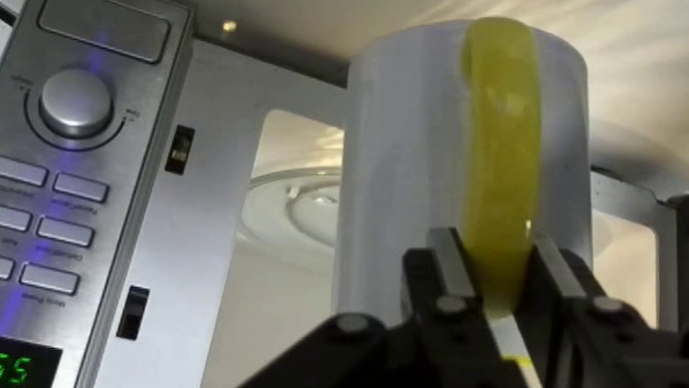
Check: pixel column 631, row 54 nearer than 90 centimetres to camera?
Yes
